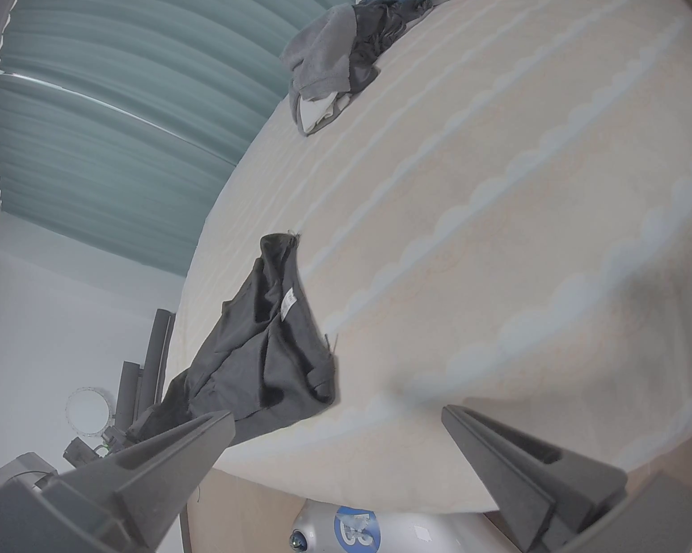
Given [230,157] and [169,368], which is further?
[230,157]

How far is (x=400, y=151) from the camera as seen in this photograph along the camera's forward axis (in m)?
0.20

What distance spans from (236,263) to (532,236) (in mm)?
465

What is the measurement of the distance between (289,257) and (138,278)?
276.7 cm

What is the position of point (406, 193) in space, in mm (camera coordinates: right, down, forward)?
(47, -64, 173)

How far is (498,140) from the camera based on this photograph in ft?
0.42

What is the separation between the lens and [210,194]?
1710mm

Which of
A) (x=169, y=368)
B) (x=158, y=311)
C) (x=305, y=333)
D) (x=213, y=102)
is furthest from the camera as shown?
(x=158, y=311)

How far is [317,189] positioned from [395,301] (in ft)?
0.67

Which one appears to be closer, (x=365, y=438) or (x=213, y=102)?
(x=365, y=438)

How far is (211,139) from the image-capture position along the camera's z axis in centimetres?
136.7

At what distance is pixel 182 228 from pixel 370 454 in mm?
2457

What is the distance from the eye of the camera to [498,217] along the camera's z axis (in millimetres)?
115

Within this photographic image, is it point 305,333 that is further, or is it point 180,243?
point 180,243

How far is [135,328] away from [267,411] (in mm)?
2734

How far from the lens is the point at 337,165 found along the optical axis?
0.895 feet

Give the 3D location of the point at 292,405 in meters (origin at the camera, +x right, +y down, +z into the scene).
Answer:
(-0.041, 0.101, 0.162)

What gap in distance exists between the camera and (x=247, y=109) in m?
1.28

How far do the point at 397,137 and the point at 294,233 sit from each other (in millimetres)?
164

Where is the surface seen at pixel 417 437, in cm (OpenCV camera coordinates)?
(3.9, 8.3, 10.2)

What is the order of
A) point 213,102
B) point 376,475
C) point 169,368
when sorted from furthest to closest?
point 213,102 > point 169,368 > point 376,475

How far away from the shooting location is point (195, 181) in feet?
5.21

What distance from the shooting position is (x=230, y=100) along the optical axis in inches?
47.27
